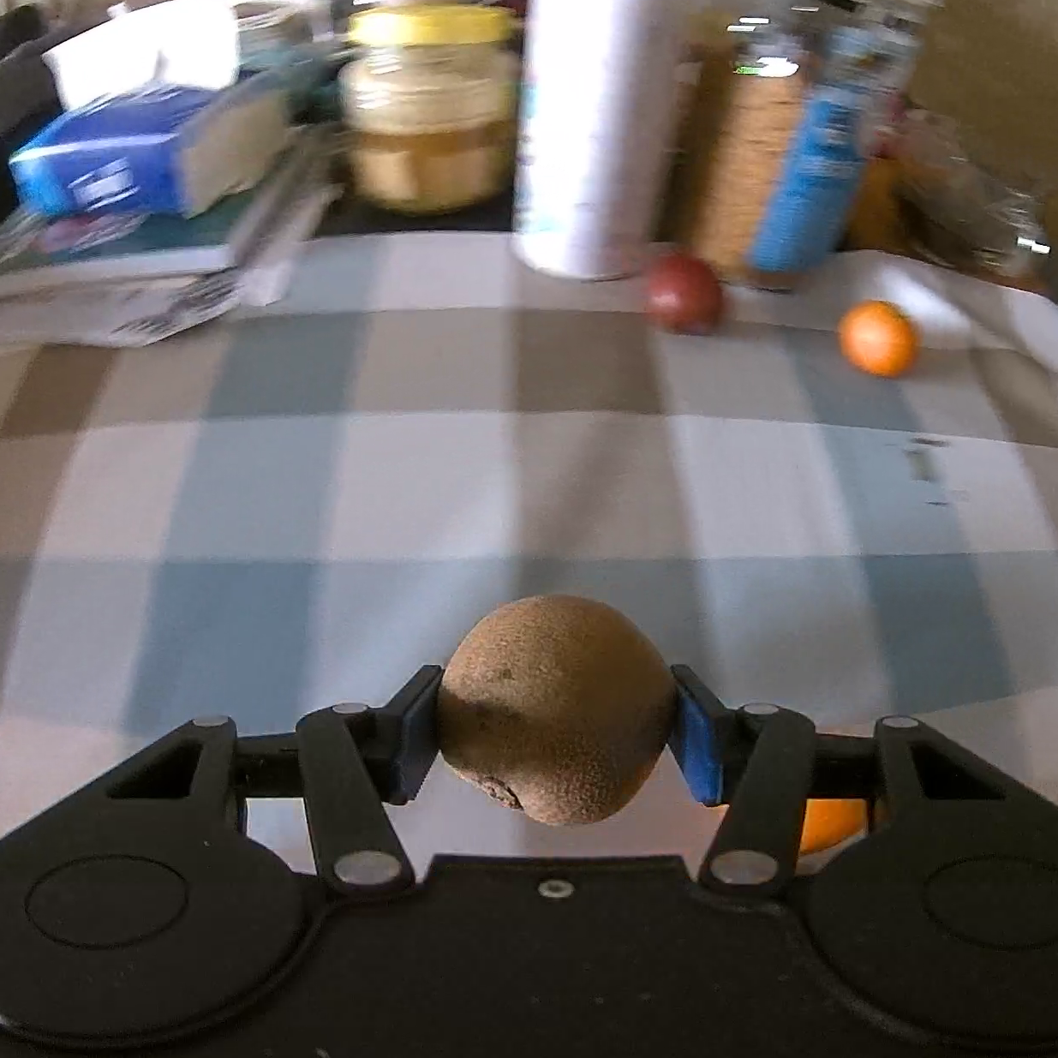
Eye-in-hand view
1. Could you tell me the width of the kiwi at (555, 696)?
4.7cm.
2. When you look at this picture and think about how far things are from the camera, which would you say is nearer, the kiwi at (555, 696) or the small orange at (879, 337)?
The kiwi.
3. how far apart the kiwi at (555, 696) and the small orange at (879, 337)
24.3cm.
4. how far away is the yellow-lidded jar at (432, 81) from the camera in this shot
24.9cm.
